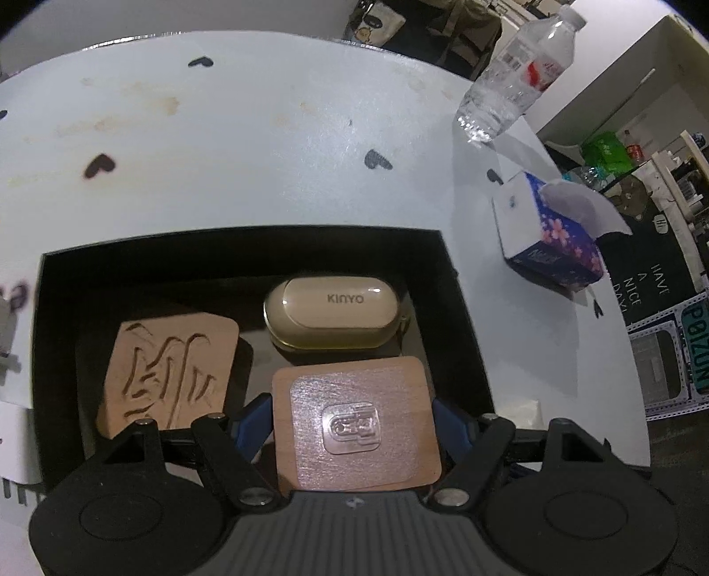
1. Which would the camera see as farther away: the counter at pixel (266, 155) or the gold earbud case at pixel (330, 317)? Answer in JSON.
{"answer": "counter"}
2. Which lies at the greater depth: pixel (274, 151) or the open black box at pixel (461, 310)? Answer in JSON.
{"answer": "pixel (274, 151)"}
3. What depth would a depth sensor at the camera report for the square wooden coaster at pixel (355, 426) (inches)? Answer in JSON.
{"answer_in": 5.1}
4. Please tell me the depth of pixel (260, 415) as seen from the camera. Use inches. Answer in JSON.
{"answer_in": 4.7}
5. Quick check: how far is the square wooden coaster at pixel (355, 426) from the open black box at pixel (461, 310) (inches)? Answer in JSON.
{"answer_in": 3.0}
